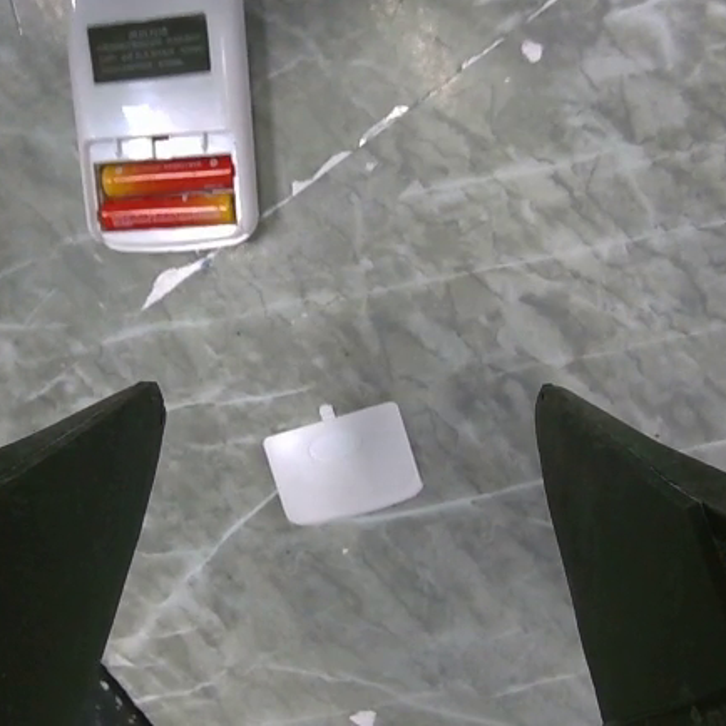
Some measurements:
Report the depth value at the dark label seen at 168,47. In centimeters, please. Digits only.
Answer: 19
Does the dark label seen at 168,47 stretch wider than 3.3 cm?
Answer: No.
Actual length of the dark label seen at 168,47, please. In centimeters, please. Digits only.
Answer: 4
